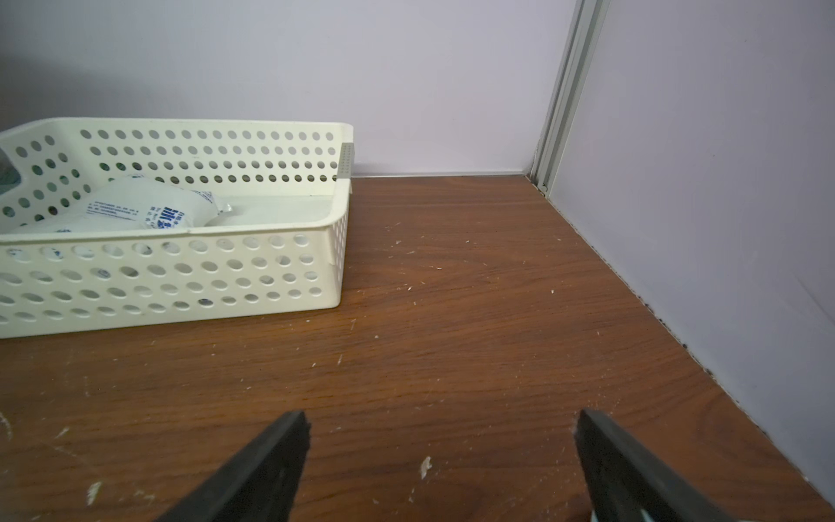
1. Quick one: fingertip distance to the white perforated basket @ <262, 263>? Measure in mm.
Looks like 169 millimeters.
